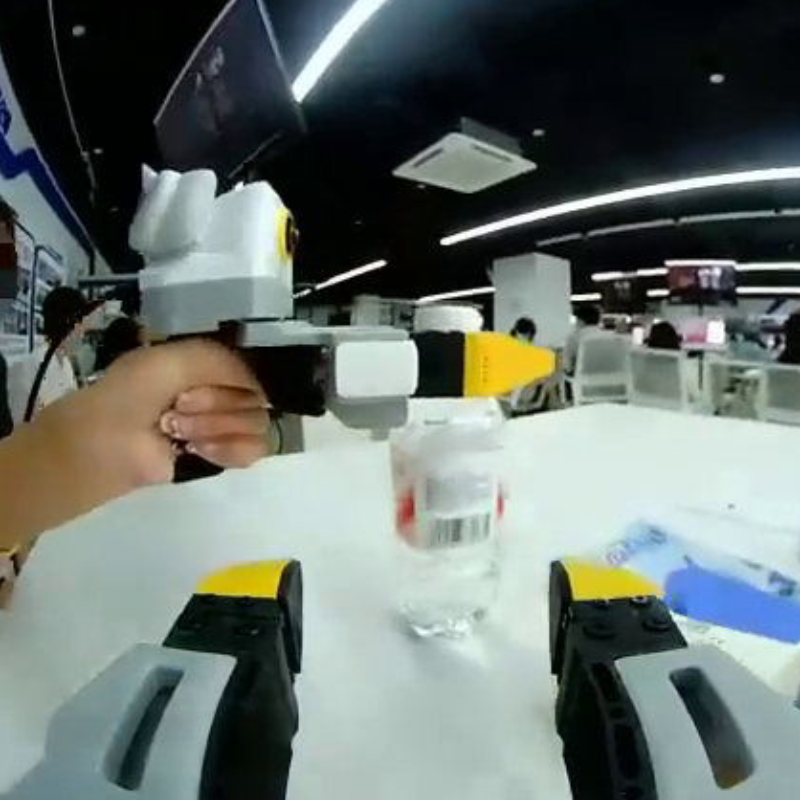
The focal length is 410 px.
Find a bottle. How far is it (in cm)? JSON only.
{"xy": [446, 448], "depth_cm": 18.3}
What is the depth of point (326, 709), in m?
0.14
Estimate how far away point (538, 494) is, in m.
0.42
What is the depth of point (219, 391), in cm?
15.4
